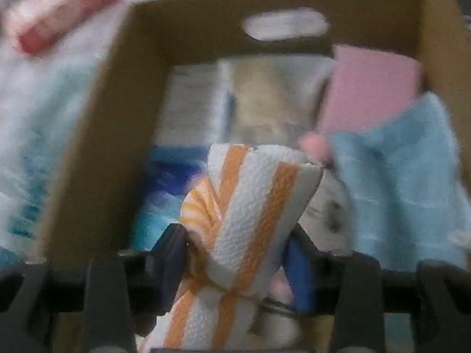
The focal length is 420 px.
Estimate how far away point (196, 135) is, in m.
0.392
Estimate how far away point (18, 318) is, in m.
0.066
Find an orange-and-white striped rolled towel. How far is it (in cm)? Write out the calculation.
Position in the image: (249, 220)
Edges: (187, 231), (274, 273)
Apparent size = √((274 - 187)² + (273 - 231)²) = 97 px
Real size ≈ 3.0 cm
Distance from the camera = focal length · real size / apparent size = 420 · 3.0 / 97 = 13.0 cm
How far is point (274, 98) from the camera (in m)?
0.383
